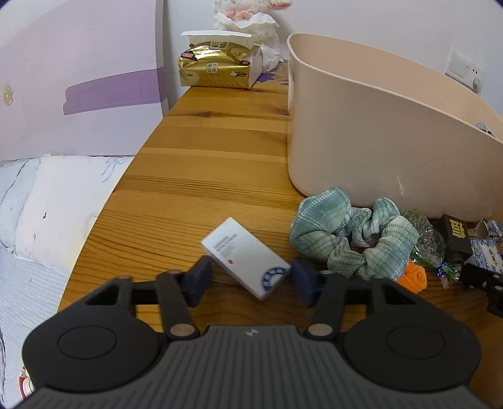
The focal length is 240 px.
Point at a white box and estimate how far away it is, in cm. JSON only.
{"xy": [259, 269], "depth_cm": 15.0}
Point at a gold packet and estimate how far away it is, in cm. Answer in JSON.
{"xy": [224, 64], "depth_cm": 34.4}
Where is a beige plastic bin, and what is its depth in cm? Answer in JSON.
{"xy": [379, 124], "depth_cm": 12.1}
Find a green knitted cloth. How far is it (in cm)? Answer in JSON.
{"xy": [327, 217], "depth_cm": 16.0}
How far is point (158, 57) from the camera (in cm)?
45.1
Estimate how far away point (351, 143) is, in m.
0.140
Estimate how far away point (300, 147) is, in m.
0.169
